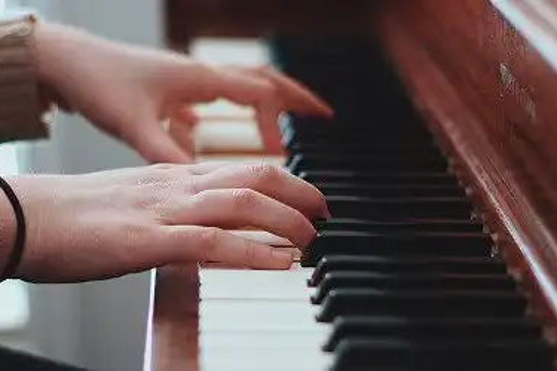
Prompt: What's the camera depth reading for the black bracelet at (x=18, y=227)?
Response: 0.758 m

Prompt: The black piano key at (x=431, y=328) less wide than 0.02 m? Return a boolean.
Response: true

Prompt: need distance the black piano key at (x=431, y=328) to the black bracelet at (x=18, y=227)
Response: 0.189 m

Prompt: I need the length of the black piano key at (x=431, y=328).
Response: 0.087 m

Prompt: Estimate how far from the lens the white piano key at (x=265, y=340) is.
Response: 0.730 m

